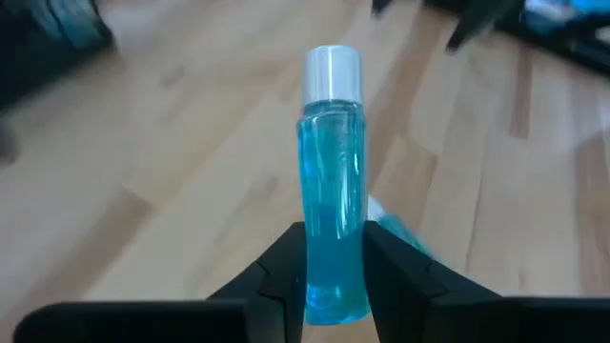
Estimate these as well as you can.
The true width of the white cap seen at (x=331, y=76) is 2.1cm.
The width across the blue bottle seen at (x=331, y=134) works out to 2.2cm.
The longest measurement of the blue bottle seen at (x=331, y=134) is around 9.2cm.
